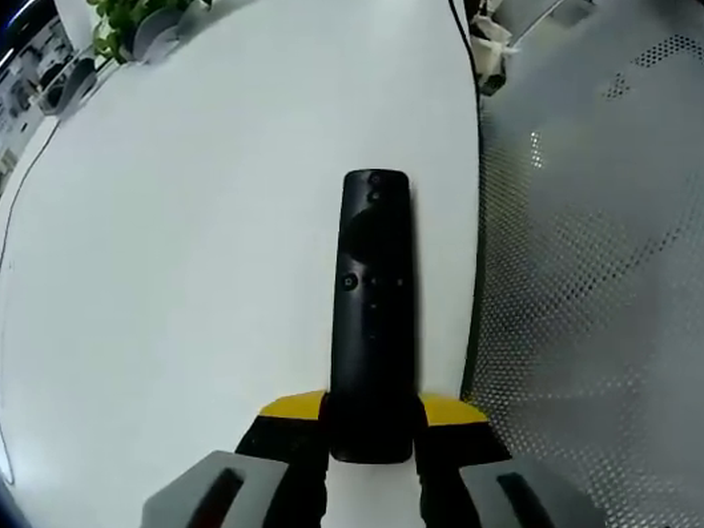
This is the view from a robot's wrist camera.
For the black remote control, the width is 0.03 m.
Looking through the camera, the black remote control is about 0.10 m away.
